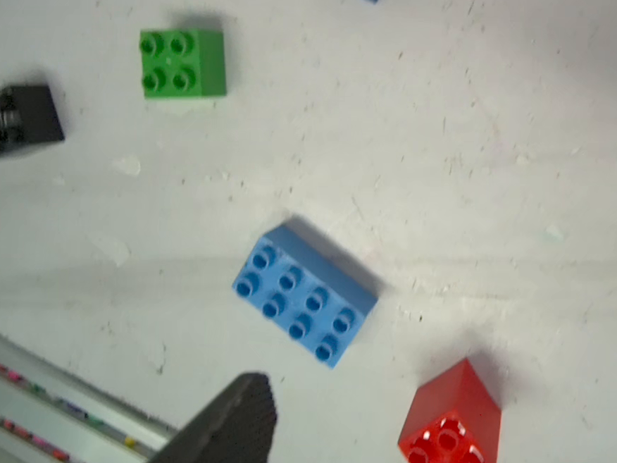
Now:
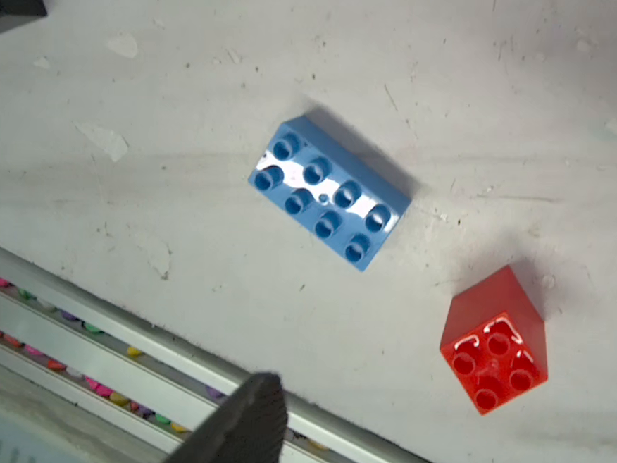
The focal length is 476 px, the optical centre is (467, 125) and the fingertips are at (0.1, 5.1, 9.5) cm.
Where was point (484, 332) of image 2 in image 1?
[437, 427]
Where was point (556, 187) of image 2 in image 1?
[506, 286]
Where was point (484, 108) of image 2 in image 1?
[439, 216]
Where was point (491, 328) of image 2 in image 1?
[444, 424]
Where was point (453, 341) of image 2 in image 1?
[411, 435]
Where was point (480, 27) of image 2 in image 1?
[432, 146]
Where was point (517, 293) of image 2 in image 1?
[474, 385]
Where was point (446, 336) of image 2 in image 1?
[407, 428]
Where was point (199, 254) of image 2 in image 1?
[190, 349]
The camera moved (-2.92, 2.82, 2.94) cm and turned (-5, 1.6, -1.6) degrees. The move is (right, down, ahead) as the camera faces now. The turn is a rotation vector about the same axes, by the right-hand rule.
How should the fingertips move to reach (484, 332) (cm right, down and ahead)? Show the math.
Same point in image 1: (437, 427)
Lens distortion: small
Corrected for the turn = (437, 427) rotated by (5, -1.6, 1.6) degrees = (418, 371)
Parallax in x = 418 - 484 = -66 px
Pixels from centre = 418 - 467 = -49 px
Depth = (focal length * move right - pixels from centre * move ahead) / parallax = (476 * (-2.92) - (-49) * 2.94) / (-66) = (-1389.92 - (-144.06)) / (-66) = -1245.86 / (-66) = 18.9 cm
Right of the camera ≈ 0.7 cm
Down from the camera ≈ 7.7 cm
From the fingertips = (right, down, depth) - fingertips = (0.7, 7.7, 18.9) - (0.1, 5.1, 9.5) = (0.6, 2.6, 9.4) cm
Between the fingers? no
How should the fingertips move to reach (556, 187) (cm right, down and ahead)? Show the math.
Same point in image 1: (506, 286)
Lens distortion: small
Corrected for the turn = (506, 286) rotated by (5, -1.6, 1.6) degrees = (488, 241)
Parallax in x = 488 - 556 = -68 px
Pixels from centre = 488 - 467 = 21 px
Depth = (focal length * move right - pixels from centre * move ahead) / parallax = (476 * (-2.92) - 21 * 2.94) / (-68) = (-1389.92 - 61.74) / (-68) = -1451.66 / (-68) = 21.3 cm
Right of the camera ≈ 4.0 cm
Down from the camera ≈ 2.6 cm
From the fingertips = (right, down, depth) - fingertips = (4.0, 2.6, 21.3) - (0.1, 5.1, 9.5) = (3.9, -2.5, 11.8) cm
Between the fingers? no
